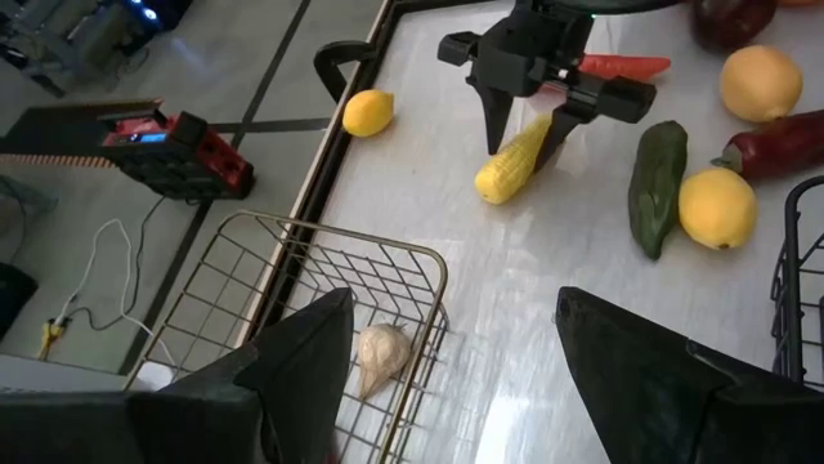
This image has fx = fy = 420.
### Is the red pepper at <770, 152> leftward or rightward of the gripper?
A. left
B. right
B

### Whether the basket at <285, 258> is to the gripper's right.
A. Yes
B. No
B

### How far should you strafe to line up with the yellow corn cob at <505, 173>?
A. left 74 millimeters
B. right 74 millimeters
B

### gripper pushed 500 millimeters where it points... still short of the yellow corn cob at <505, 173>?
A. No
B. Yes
A

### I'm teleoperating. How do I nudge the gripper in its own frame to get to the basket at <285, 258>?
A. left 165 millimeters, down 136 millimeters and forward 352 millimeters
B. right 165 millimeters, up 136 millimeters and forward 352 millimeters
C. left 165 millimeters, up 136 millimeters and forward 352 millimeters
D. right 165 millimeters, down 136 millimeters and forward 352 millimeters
A

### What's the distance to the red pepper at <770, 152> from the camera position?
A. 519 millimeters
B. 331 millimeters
B

